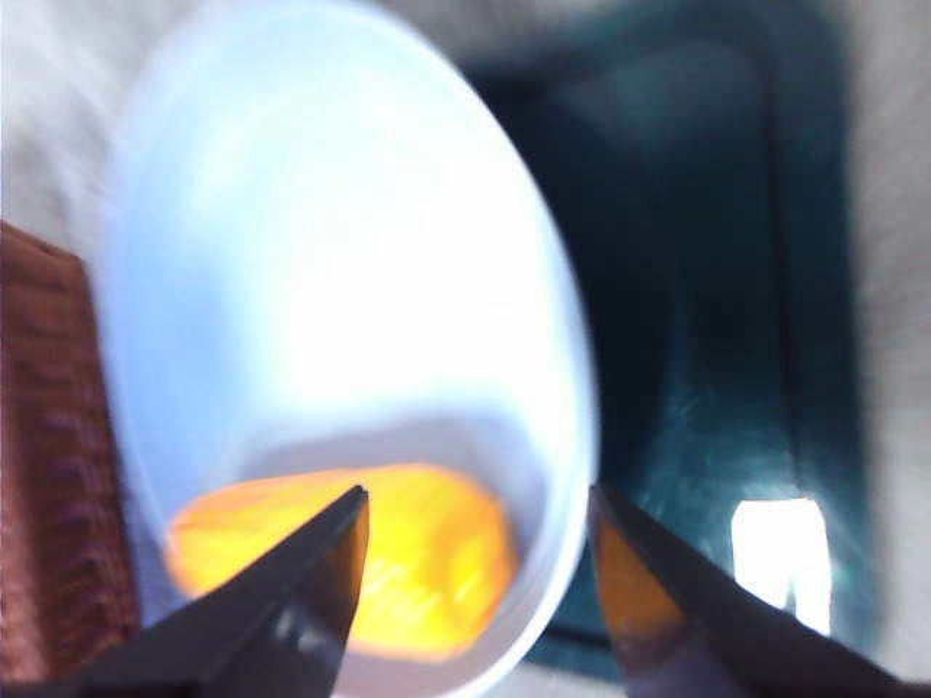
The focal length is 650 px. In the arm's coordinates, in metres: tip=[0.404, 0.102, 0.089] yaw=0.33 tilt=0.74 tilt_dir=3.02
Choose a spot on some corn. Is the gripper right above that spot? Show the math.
Corn: at (422, 562)
Spot straight below the gripper: (616, 455)
Error right in the image ≈ -0.028 m
Error up in the image ≈ -0.023 m
Image right, in the arm's axes = (cos(yaw), sin(yaw)) = (cos(0.33), sin(0.33)) = (0.946, 0.324)
Image up, in the arm's axes = (-sin(yaw), cos(yaw)) = (-0.324, 0.946)
Move = error right * image right + error up * image up = -0.028 * (0.946, 0.324) + (-0.023) * (-0.324, 0.946) = (-0.019, -0.031) m
Goal = tip + move = (0.404, 0.102) + (-0.019, -0.031) = (0.385, 0.071) m
Distance to move = sqrt((-0.019)^2 + (-0.031)^2) = 0.036 m
Lined up (within 0.02 m)? 0.036 >= 0.02, so no
